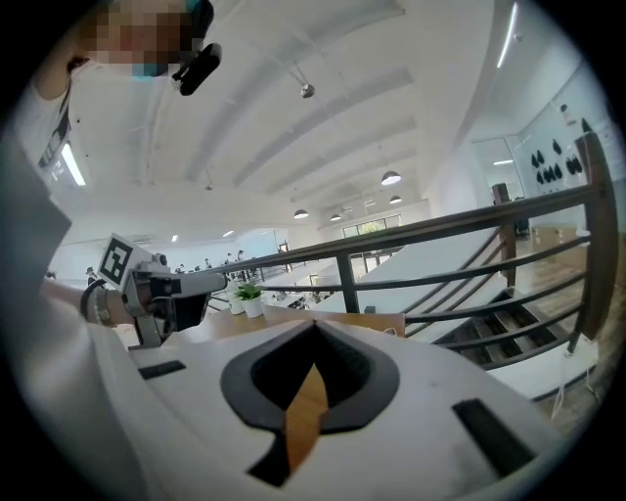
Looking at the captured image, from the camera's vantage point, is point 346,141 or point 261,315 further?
point 346,141

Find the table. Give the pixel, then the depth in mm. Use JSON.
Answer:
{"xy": [374, 320], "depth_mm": 476}

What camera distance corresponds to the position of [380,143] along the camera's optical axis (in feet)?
12.279

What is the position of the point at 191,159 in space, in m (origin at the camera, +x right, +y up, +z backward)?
(-3.110, 2.256, -2.830)

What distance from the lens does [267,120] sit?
262.0 cm

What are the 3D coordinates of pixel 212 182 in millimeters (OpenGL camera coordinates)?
(-3390, 2190, -4254)

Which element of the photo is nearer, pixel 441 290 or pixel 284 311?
pixel 284 311

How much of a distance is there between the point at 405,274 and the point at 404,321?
1.768m

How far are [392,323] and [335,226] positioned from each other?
6.464 metres

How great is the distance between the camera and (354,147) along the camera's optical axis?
13.005 feet

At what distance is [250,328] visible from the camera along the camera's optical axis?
0.597m

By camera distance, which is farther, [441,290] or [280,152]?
[280,152]

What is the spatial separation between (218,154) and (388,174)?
449.4cm

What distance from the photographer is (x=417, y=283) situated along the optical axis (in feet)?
1.813

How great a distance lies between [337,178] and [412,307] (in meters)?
5.191

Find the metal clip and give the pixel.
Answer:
(391, 332)

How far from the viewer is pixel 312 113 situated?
2.683m

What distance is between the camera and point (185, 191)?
3877 mm

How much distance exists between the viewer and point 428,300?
5.647ft
